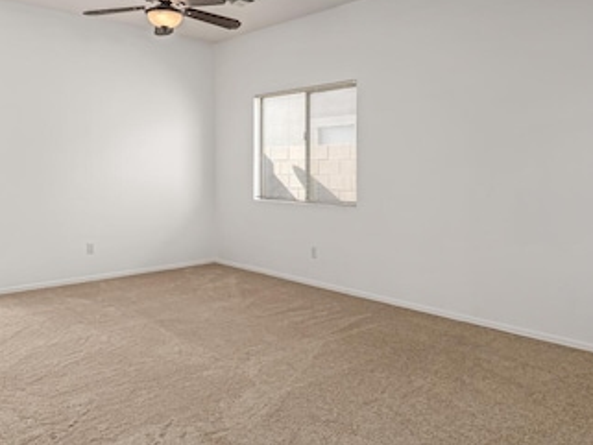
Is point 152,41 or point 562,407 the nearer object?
point 562,407

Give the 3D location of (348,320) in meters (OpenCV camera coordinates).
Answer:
(0.42, 0.77, 4.43)

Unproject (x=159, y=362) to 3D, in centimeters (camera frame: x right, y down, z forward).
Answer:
(-86, 87, 347)

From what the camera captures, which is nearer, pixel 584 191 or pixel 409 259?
pixel 584 191

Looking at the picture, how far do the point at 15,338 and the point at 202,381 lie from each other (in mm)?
1630

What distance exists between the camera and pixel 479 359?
11.8 ft

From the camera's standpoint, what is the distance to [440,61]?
4.43 meters

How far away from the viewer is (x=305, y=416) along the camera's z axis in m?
2.76

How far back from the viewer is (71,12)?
17.7 ft

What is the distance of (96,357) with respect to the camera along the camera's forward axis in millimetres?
3563

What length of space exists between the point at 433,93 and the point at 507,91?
65 centimetres

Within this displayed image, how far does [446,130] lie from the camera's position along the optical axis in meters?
4.43

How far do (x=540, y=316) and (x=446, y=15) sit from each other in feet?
8.13

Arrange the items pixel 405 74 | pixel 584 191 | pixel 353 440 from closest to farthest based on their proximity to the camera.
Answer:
pixel 353 440
pixel 584 191
pixel 405 74

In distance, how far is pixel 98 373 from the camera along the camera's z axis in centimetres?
329

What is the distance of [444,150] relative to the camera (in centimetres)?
446

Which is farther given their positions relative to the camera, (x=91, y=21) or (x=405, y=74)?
(x=91, y=21)

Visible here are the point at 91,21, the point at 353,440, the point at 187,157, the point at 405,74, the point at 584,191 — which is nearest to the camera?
the point at 353,440

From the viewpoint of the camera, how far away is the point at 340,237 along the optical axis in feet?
17.6

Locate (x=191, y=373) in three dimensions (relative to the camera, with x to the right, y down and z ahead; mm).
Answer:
(-629, 891, 3295)

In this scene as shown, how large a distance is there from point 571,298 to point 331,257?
229cm

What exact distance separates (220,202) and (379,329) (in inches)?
128

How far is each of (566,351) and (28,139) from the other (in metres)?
5.03
